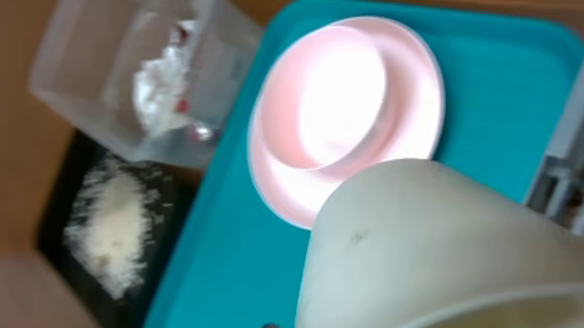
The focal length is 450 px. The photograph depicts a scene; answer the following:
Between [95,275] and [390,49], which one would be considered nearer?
[390,49]

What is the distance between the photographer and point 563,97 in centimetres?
29.8

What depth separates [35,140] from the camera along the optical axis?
79.2 centimetres

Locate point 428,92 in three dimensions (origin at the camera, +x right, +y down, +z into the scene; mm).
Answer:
(104, -54, 349)

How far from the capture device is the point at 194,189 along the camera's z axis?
500 millimetres

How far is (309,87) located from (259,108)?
5.0 cm

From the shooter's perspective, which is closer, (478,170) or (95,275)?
(478,170)

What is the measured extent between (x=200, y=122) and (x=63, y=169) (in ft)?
0.989

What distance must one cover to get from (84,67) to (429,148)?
51.4 cm

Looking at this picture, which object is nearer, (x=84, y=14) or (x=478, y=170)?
(x=478, y=170)

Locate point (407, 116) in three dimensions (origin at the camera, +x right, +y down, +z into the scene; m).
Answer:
(0.090, -0.037, 0.356)

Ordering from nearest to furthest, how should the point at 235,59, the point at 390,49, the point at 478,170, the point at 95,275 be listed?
the point at 478,170 < the point at 390,49 < the point at 235,59 < the point at 95,275

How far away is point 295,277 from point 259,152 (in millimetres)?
120

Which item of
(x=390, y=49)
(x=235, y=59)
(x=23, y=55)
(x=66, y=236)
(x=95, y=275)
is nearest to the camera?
(x=390, y=49)

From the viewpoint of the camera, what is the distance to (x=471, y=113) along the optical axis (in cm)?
33.3

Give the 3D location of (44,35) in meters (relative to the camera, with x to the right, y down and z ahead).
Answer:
(-0.471, -0.244, 0.867)

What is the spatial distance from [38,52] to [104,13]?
1.077 feet

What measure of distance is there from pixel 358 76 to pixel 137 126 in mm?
336

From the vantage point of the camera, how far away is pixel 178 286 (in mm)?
470

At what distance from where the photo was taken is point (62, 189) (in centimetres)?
63.6

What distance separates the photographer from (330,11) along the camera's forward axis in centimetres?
43.4

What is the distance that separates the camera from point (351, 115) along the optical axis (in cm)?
38.4

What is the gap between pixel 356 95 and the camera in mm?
385
